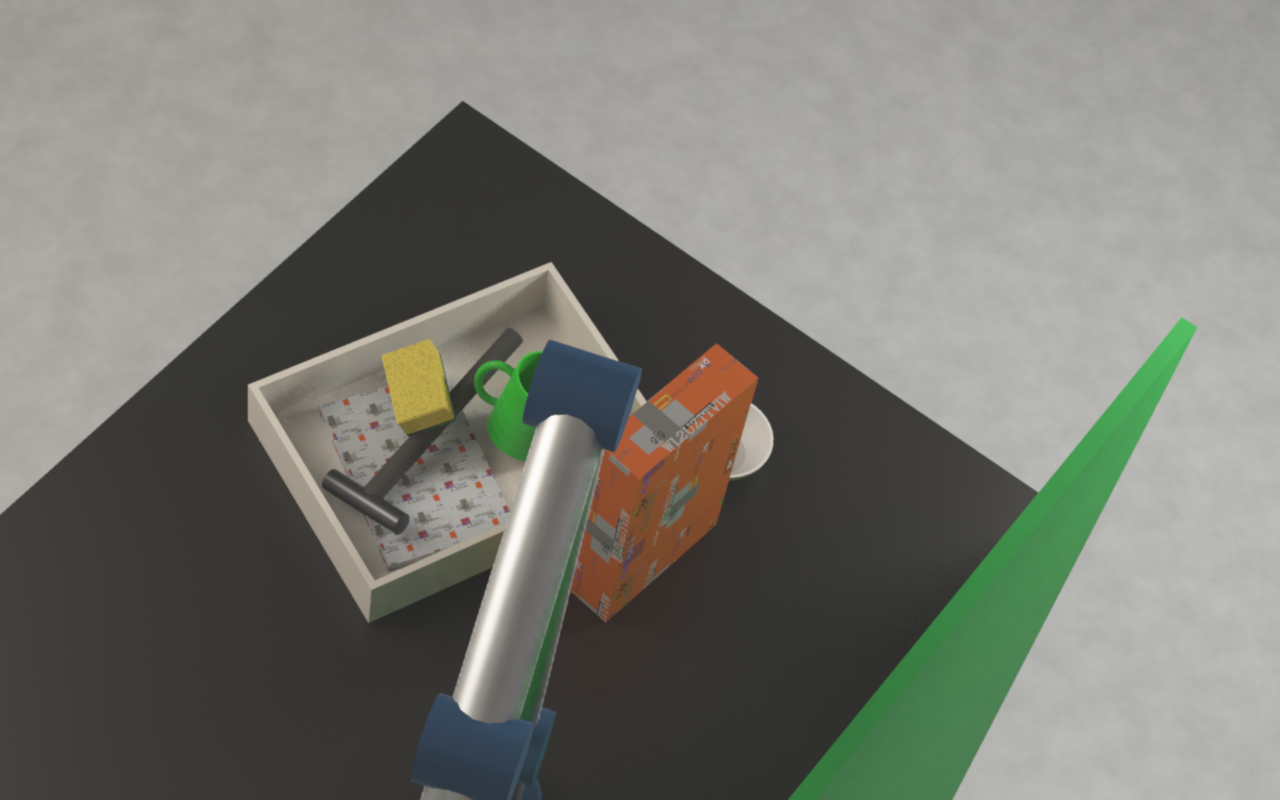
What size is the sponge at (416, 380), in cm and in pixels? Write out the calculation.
Physical size ≈ 10.1 cm
Endpoints: (408, 346), (428, 429)
Apparent size = √((428 − 408)² + (429 − 346)²) = 85 px
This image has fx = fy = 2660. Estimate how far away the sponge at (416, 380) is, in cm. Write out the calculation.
Depth = focal length × physical size ÷ apparent size = 2660 × 10.1 ÷ 85 = 316.1 cm
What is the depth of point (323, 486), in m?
3.028
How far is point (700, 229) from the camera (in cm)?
436.3
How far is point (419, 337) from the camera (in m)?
3.132
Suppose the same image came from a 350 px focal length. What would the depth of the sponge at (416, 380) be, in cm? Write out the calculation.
Depth = focal length × physical size ÷ apparent size = 350 × 10.1 ÷ 85 = 41.6 cm
